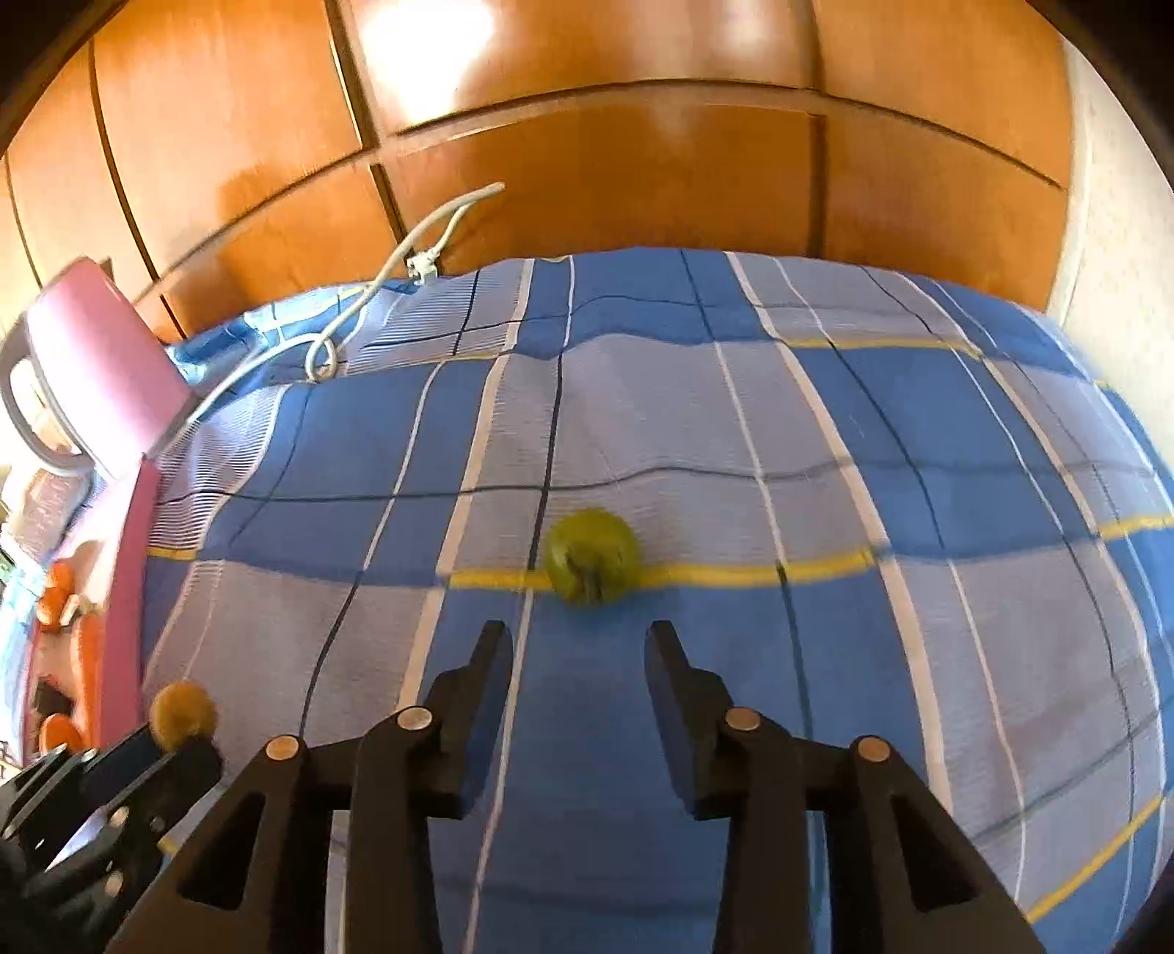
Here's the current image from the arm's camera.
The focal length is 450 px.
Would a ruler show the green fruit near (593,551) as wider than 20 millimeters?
Yep

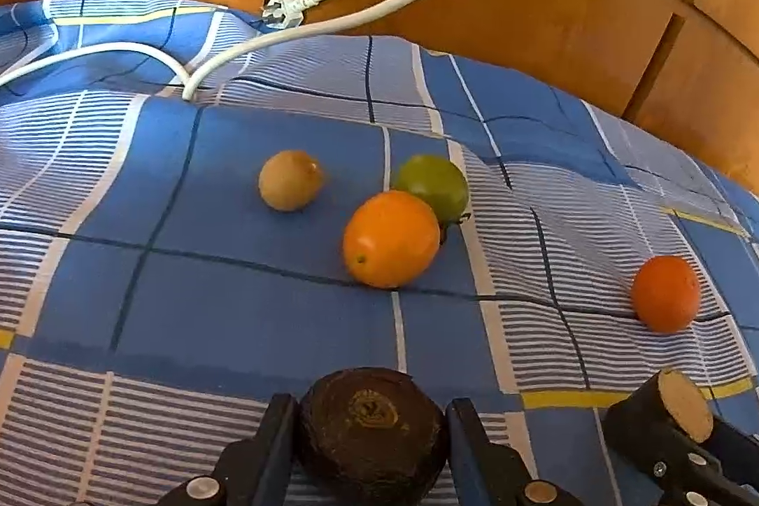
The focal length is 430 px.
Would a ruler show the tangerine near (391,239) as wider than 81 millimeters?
Nope

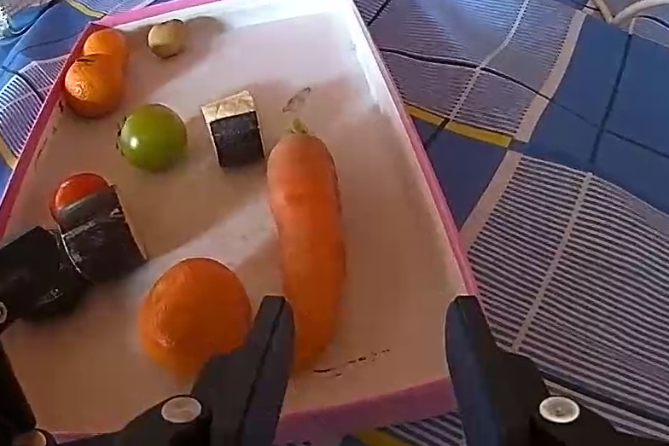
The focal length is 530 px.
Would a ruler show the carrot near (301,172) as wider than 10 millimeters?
Yep

